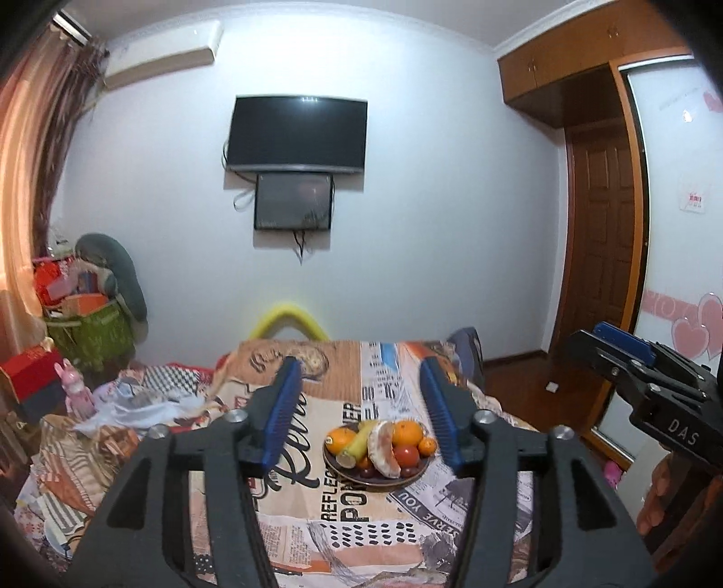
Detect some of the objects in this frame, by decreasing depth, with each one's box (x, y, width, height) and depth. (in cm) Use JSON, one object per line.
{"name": "black wall-mounted television", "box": [227, 96, 140, 77], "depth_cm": 118.9}
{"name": "orange fruit", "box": [392, 420, 32, 26], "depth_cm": 45.2}
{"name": "orange fruit", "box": [324, 427, 33, 28], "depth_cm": 42.6}
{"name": "orange fruit", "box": [418, 437, 19, 20], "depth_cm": 42.3}
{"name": "red tomato", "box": [393, 446, 27, 22], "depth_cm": 40.0}
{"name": "peeled pomelo segment", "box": [367, 421, 34, 58], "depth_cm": 39.0}
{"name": "brown fruit plate", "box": [322, 423, 111, 68], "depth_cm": 35.9}

